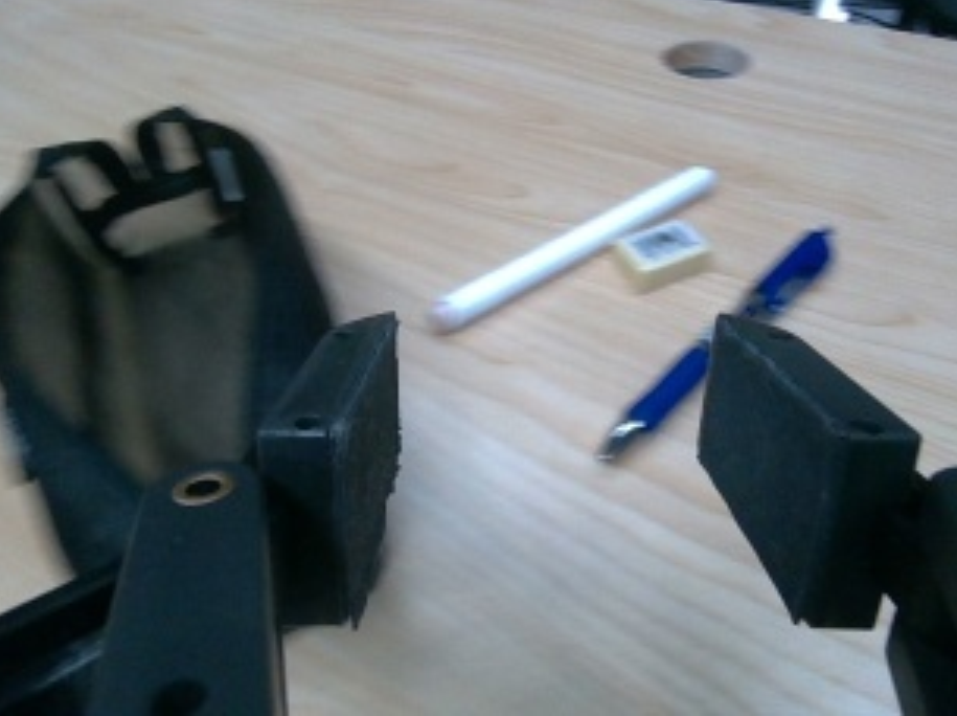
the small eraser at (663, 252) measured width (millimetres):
23
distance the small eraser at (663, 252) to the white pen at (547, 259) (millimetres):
45
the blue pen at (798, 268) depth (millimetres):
262
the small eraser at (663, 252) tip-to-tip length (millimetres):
36
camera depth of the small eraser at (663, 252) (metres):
0.268
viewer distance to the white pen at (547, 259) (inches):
10.7
